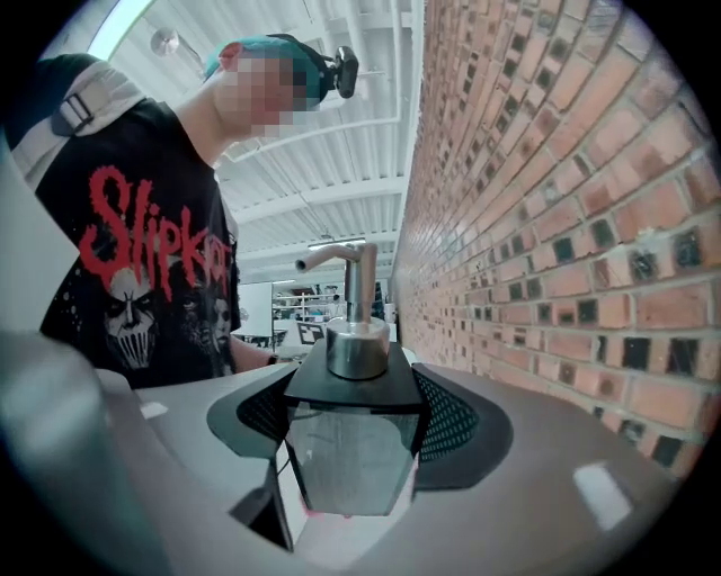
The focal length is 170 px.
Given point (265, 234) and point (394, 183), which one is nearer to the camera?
point (394, 183)

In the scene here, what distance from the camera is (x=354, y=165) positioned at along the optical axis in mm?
1860

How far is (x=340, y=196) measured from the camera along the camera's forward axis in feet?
7.089

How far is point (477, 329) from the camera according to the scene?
0.551m

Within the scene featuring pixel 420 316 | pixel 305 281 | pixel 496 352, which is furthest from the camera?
pixel 305 281

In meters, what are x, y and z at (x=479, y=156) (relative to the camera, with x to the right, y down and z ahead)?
(0.333, -0.341, 0.346)

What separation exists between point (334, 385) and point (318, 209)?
282.7 cm

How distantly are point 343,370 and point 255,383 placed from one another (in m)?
0.046

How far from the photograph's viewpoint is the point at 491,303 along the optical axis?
0.450m

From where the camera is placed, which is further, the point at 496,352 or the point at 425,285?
the point at 425,285

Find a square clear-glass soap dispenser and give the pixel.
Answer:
(349, 450)

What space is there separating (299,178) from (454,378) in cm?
237.1

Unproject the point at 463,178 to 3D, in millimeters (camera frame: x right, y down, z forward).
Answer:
(341, -332, 451)

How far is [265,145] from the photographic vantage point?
4.278 ft

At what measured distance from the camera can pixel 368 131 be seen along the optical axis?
1399 mm

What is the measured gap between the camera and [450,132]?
0.421 metres

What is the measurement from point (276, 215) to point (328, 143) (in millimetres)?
1428

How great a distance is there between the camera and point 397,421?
0.219ft
